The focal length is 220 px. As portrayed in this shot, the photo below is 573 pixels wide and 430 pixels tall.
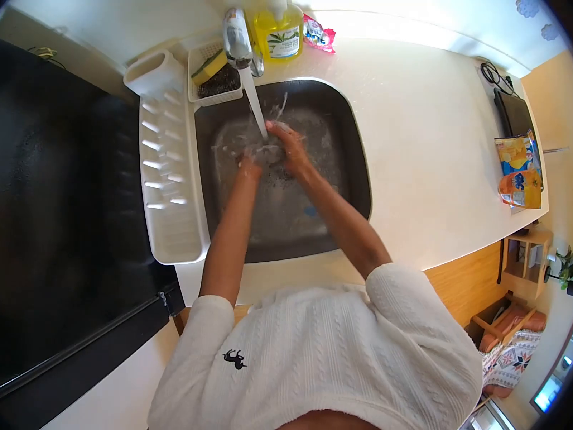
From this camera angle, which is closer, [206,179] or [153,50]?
[153,50]

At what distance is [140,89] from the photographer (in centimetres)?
36.2

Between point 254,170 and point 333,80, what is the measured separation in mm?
269

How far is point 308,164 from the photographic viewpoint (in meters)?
0.42

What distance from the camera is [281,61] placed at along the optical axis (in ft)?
1.34

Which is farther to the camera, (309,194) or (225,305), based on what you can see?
(309,194)

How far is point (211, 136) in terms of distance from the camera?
57.6 cm

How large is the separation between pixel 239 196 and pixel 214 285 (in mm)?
173

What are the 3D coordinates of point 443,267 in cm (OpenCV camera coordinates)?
(97.4, 32.2, 107.1)

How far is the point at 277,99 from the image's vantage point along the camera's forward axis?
461 millimetres

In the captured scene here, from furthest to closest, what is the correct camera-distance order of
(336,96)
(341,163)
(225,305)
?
1. (341,163)
2. (336,96)
3. (225,305)

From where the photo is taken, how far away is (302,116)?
0.61 m

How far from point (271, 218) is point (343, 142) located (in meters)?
0.30

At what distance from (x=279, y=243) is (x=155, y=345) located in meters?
0.45

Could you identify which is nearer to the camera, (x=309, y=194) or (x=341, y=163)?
(x=309, y=194)

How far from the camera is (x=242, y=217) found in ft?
1.31

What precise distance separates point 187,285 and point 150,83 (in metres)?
0.48

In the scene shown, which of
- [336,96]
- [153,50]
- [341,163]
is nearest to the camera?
[153,50]

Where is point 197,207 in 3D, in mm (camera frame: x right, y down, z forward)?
(-175, -14, 412)

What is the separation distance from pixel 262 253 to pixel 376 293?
17.83 inches

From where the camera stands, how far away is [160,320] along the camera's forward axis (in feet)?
1.30

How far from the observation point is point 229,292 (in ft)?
1.05

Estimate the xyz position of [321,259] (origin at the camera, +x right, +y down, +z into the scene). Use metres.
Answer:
(0.070, 0.090, 0.436)
